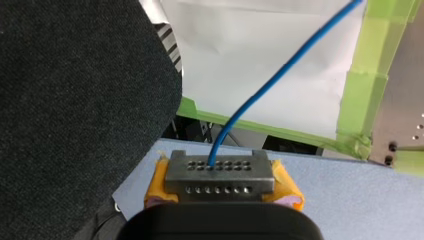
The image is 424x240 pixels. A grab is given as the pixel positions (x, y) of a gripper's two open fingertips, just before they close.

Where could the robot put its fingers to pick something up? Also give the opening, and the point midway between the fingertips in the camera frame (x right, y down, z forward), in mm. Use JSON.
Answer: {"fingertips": [[237, 103], [345, 33]], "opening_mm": 86, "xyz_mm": [38, -30, 173]}

